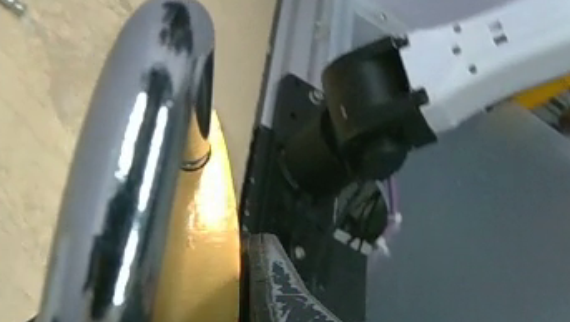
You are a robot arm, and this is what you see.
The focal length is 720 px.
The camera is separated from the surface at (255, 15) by 70.1 centimeters.
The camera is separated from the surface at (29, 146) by 47.6 centimeters.
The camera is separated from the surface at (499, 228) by 77.9 centimeters.
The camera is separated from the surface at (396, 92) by 51.1 centimeters.
